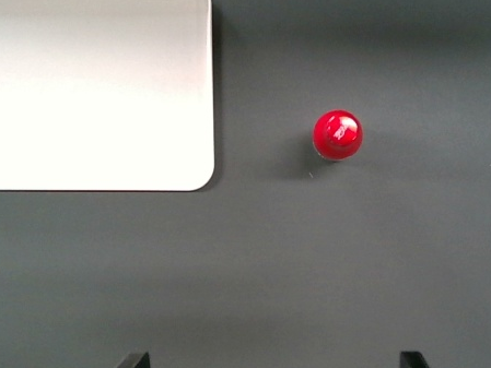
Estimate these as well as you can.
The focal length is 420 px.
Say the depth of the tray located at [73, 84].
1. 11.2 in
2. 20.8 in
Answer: 2. 20.8 in
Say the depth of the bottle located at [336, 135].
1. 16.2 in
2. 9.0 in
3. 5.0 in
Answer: 1. 16.2 in
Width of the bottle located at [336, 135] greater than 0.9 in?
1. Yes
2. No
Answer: 1. Yes
